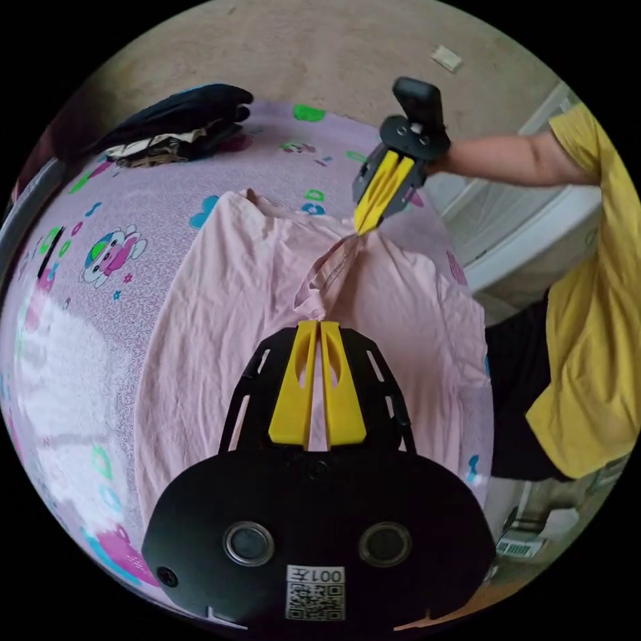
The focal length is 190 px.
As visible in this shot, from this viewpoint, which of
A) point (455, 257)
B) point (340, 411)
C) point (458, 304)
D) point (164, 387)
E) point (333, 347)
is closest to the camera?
point (340, 411)

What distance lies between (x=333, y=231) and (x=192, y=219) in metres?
0.248

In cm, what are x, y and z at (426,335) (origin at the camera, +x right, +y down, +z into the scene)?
(17.0, 2.3, 27.8)

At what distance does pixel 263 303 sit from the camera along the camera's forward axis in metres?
0.231

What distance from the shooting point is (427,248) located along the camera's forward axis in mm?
405

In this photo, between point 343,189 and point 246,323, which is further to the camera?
point 343,189

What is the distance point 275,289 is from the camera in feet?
0.796

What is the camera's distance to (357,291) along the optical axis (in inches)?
10.76

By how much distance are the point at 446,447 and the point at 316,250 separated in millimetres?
373

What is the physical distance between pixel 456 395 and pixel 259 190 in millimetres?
528

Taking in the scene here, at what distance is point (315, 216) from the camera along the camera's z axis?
1.069ft

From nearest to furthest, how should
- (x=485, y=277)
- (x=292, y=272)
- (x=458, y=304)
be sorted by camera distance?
(x=292, y=272), (x=458, y=304), (x=485, y=277)

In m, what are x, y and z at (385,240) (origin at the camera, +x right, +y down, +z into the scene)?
(0.128, -0.161, 0.347)

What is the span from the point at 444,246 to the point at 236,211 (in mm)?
520

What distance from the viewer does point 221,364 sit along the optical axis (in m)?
0.191

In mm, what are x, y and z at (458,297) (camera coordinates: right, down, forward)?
(303, -52, 351)

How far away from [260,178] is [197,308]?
33.1 centimetres

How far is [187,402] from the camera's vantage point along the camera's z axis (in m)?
0.164

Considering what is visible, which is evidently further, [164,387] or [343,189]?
[343,189]

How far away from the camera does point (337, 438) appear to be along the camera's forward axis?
0.060m

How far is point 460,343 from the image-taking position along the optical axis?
11.67 inches

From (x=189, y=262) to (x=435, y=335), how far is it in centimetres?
39.7

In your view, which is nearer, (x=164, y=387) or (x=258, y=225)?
(x=164, y=387)
